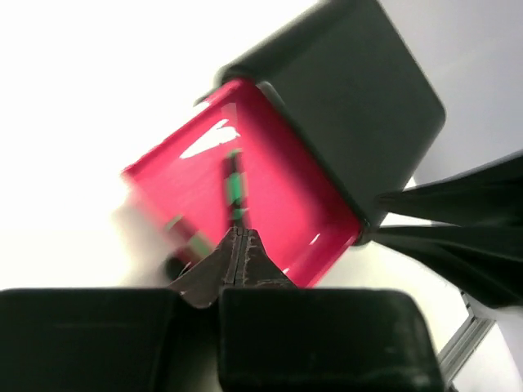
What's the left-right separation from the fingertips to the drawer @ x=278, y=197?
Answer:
Close to 2.6 centimeters right.
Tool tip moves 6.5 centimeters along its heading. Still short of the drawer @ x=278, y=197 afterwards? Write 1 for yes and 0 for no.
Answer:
1
